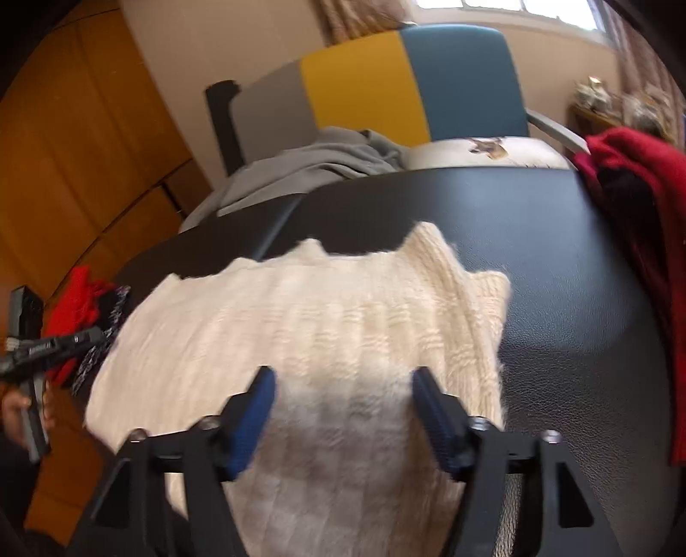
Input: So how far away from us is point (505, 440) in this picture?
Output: Point (505, 440) is at a depth of 6 cm.
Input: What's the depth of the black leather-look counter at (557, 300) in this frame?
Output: Relative to the camera, the black leather-look counter at (557, 300) sits at a depth of 16 cm.
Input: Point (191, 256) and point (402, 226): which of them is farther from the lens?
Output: Between point (191, 256) and point (402, 226), the more distant from the lens is point (191, 256).
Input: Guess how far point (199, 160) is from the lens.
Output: Judging by eye, point (199, 160) is 126 cm from the camera.
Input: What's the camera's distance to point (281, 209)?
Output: Point (281, 209) appears at a camera distance of 44 cm.
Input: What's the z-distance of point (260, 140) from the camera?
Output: Point (260, 140) appears at a camera distance of 90 cm.
